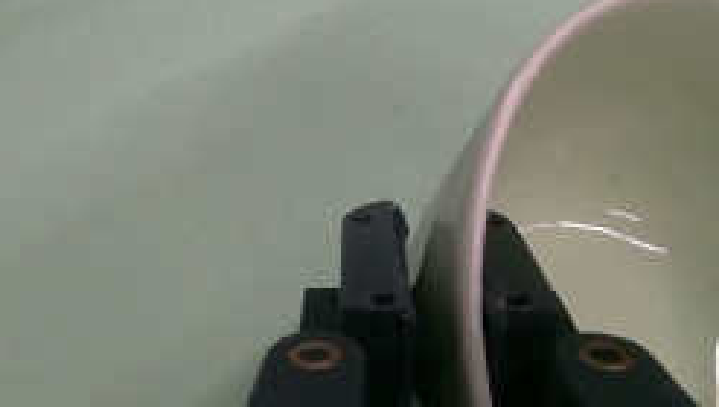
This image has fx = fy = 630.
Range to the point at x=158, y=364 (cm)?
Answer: 11.7cm from the camera.
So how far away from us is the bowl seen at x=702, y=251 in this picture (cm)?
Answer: That's 14.2cm.
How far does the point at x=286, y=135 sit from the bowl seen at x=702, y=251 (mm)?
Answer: Just about 98mm.
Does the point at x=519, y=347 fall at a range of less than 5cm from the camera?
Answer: No
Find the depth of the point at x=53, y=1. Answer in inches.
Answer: It's 5.4in away.
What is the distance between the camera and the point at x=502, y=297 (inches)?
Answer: Roughly 2.9in from the viewpoint.
